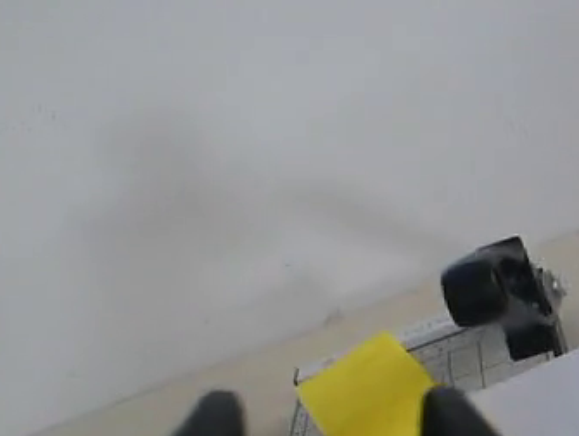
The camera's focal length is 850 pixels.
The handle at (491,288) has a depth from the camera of 258 mm.
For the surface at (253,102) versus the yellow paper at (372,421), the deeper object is the surface at (253,102).
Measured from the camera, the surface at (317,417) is 427 mm away.
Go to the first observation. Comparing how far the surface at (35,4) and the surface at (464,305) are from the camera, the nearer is the surface at (464,305).
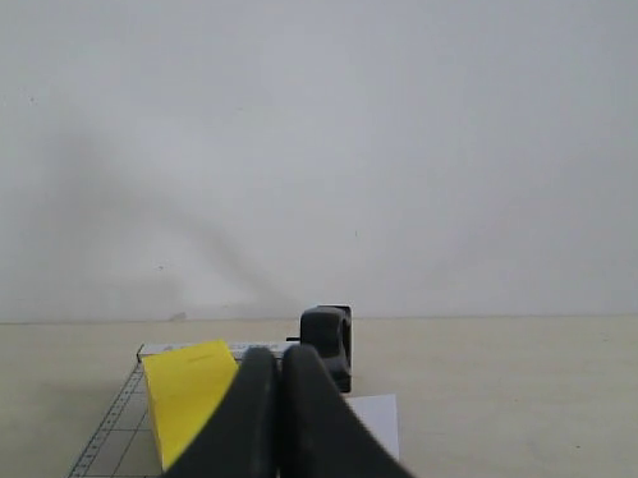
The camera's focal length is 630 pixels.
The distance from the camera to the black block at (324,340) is 267 mm.
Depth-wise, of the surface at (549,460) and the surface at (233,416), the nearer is the surface at (233,416).
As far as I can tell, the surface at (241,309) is 717 mm from the camera.
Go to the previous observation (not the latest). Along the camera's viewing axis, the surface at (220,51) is 654 mm out.
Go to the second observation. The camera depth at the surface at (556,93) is 622 mm.
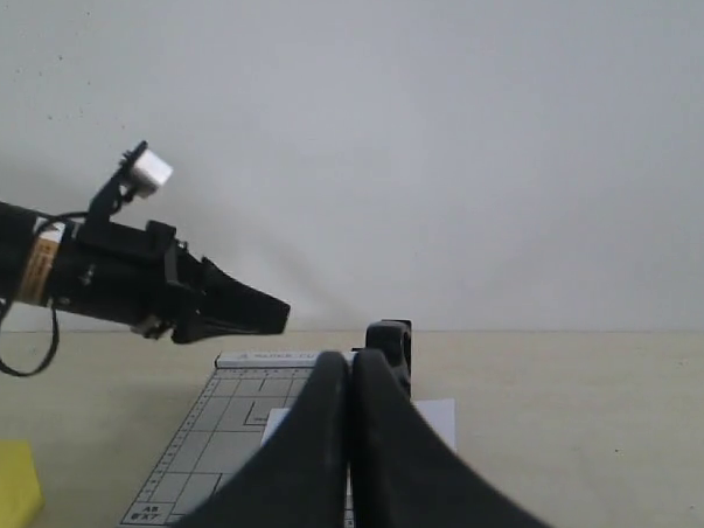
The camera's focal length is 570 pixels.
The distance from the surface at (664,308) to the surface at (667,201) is 129 mm.
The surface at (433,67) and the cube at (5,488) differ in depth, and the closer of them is the cube at (5,488).
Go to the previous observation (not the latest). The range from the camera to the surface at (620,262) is 680 mm.
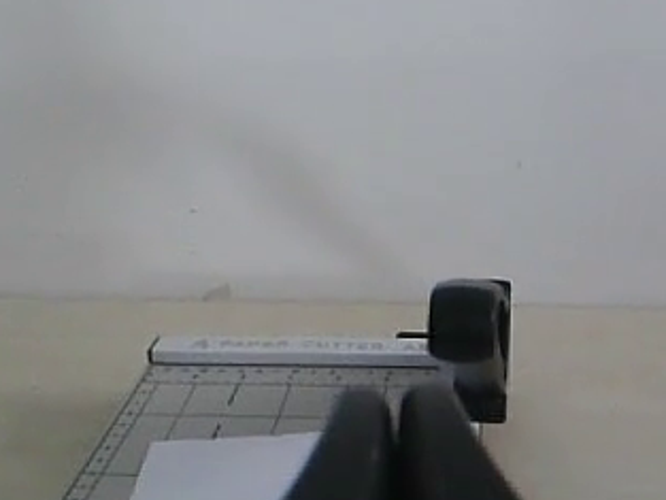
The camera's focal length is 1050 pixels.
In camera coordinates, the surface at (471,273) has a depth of 701 mm.
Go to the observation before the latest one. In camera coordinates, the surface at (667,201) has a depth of 629 mm.
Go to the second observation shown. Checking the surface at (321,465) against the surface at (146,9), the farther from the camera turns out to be the surface at (146,9).
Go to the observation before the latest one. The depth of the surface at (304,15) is 594 mm.
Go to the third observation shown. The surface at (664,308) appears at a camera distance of 674 mm.
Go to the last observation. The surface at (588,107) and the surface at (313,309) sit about 228 mm from each other.
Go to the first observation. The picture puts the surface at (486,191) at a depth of 671 mm.
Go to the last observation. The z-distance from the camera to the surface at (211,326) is 705 mm.
